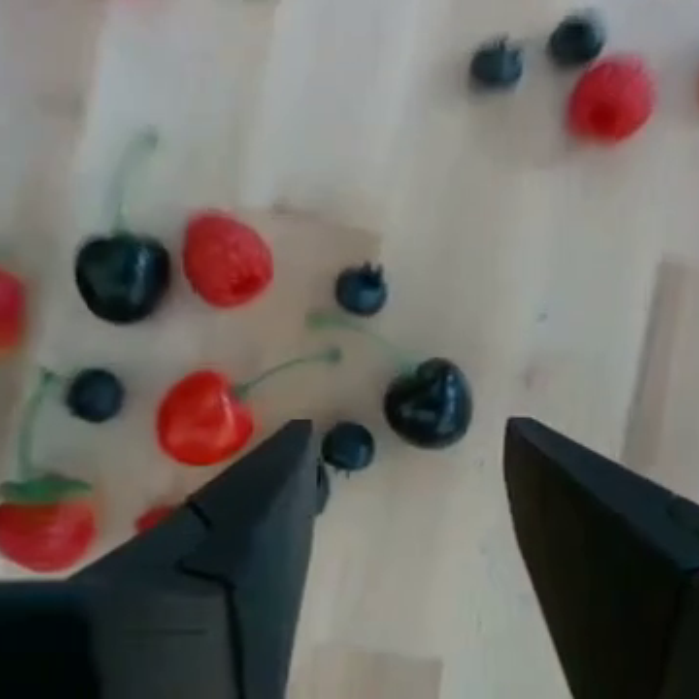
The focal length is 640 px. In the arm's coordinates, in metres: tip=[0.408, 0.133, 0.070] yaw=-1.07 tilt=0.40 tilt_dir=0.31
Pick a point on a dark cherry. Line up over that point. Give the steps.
Dark cherry: at (428, 400)
Spot straight below the gripper: (379, 419)
Error right in the image: about 0.012 m
Error up in the image: about 0.006 m
Image right, in the arm's axes = (cos(yaw), sin(yaw)) = (cos(-1.07), sin(-1.07)) = (0.480, -0.877)
Image up, in the arm's axes = (-sin(yaw), cos(yaw)) = (0.877, 0.480)
Move = error right * image right + error up * image up = 0.012 * (0.480, -0.877) + 0.006 * (0.877, 0.480) = (0.011, -0.008) m
Target = tip + move = (0.408, 0.133) + (0.011, -0.008) = (0.419, 0.125) m
Distance to move = sqrt(0.011^2 + (-0.008)^2) = 0.014 m
Lined up already (within 0.02 m)? 0.014 < 0.02, so yes
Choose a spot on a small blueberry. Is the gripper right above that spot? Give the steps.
Small blueberry: at (350, 447)
Spot straight below the gripper: (379, 419)
Error right in the image: about -0.009 m
Error up in the image: about -0.008 m
Image right, in the arm's axes = (cos(yaw), sin(yaw)) = (cos(-1.07), sin(-1.07)) = (0.480, -0.877)
Image up, in the arm's axes = (-sin(yaw), cos(yaw)) = (0.877, 0.480)
Move = error right * image right + error up * image up = -0.009 * (0.480, -0.877) + (-0.008) * (0.877, 0.480) = (-0.011, 0.004) m
Target = tip + move = (0.408, 0.133) + (-0.011, 0.004) = (0.397, 0.137) m
Distance to move = sqrt((-0.011)^2 + 0.004^2) = 0.012 m
Lined up (within 0.02 m)? 0.012 < 0.02, so yes
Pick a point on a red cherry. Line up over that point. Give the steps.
Red cherry: at (202, 416)
Spot straight below the gripper: (379, 419)
Error right in the image: about -0.048 m
Error up in the image: about 0.002 m
Image right, in the arm's axes = (cos(yaw), sin(yaw)) = (cos(-1.07), sin(-1.07)) = (0.480, -0.877)
Image up, in the arm's axes = (-sin(yaw), cos(yaw)) = (0.877, 0.480)
Move = error right * image right + error up * image up = -0.048 * (0.480, -0.877) + 0.002 * (0.877, 0.480) = (-0.021, 0.043) m
Target = tip + move = (0.408, 0.133) + (-0.021, 0.043) = (0.387, 0.176) m
Distance to move = sqrt((-0.021)^2 + 0.043^2) = 0.048 m
Lined up already (within 0.02 m)? 0.048 >= 0.02, so no
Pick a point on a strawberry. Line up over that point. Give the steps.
Strawberry: at (224, 261)
Spot straight below the gripper: (379, 419)
Error right in the image: about -0.043 m
Error up in the image: about 0.043 m
Image right, in the arm's axes = (cos(yaw), sin(yaw)) = (cos(-1.07), sin(-1.07)) = (0.480, -0.877)
Image up, in the arm's axes = (-sin(yaw), cos(yaw)) = (0.877, 0.480)
Move = error right * image right + error up * image up = -0.043 * (0.480, -0.877) + 0.043 * (0.877, 0.480) = (0.017, 0.058) m
Target = tip + move = (0.408, 0.133) + (0.017, 0.058) = (0.425, 0.191) m
Distance to move = sqrt(0.017^2 + 0.058^2) = 0.060 m
Lined up already (within 0.02 m)? 0.060 >= 0.02, so no
